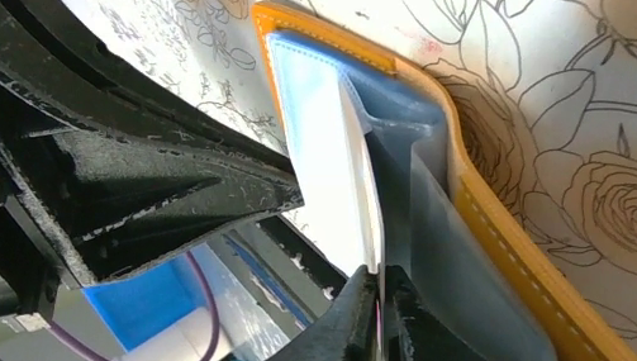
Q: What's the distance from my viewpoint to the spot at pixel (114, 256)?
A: approximately 0.20 m
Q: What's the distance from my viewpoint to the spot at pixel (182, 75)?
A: approximately 0.29 m
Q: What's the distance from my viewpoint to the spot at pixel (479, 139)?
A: approximately 0.12 m
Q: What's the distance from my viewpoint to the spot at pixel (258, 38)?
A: approximately 0.18 m
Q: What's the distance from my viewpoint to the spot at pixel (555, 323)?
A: approximately 0.10 m
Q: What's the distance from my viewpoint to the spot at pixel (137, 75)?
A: approximately 0.18 m
